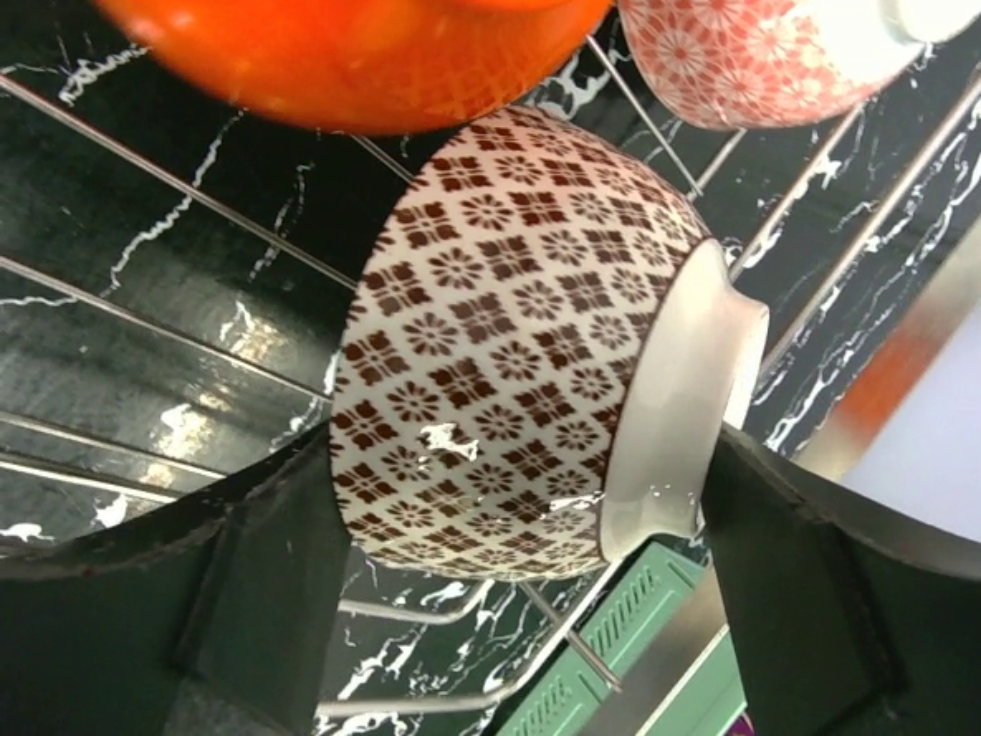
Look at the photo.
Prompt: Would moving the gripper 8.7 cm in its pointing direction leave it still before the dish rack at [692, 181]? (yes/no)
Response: yes

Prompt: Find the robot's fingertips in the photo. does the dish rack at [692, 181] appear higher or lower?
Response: higher

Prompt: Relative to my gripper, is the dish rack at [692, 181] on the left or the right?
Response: right

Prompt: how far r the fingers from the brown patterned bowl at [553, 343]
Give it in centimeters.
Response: 4.9

